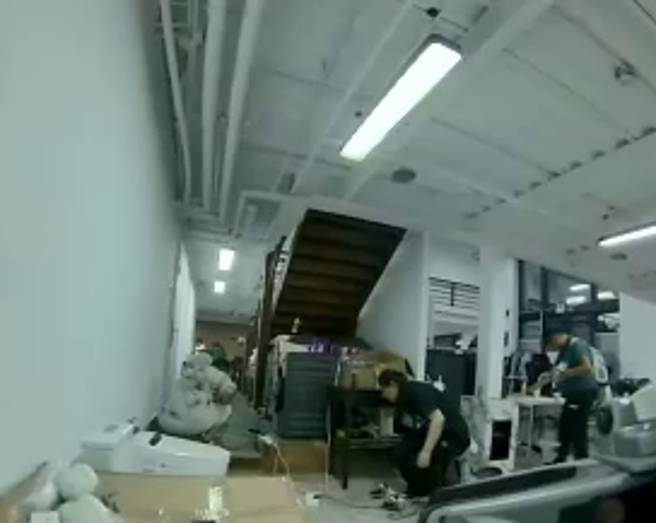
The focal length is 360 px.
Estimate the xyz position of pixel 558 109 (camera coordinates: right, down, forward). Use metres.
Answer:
(1.644, -1.167, 2.371)

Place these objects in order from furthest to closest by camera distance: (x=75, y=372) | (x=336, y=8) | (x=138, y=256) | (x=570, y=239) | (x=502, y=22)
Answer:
1. (x=570, y=239)
2. (x=138, y=256)
3. (x=336, y=8)
4. (x=502, y=22)
5. (x=75, y=372)

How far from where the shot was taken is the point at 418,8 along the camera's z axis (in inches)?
71.47

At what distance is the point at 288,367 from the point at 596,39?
137.38 inches

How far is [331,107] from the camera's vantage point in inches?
106.10

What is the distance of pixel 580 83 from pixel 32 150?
9.471ft

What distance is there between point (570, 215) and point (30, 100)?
4.565 m

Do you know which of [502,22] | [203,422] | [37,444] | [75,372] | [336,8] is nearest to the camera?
[37,444]

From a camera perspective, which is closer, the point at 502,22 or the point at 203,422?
the point at 502,22

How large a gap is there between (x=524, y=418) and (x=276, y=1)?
459.4 centimetres

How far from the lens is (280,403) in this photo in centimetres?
326.2

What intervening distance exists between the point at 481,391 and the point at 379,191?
248.5 centimetres

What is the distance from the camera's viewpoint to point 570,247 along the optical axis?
440.4 cm

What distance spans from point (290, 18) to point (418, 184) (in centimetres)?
216.3

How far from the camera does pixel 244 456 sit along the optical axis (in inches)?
107.11

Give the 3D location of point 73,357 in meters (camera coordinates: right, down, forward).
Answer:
(-0.977, 0.331, 1.186)

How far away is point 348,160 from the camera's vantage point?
332.7 centimetres

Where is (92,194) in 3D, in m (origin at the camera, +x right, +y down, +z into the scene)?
(-0.920, -0.297, 1.313)

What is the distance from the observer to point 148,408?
2802 mm

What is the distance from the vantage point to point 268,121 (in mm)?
2898

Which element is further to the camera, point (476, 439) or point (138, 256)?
point (476, 439)

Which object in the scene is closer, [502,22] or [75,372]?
[75,372]

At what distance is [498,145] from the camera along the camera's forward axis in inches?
113.87
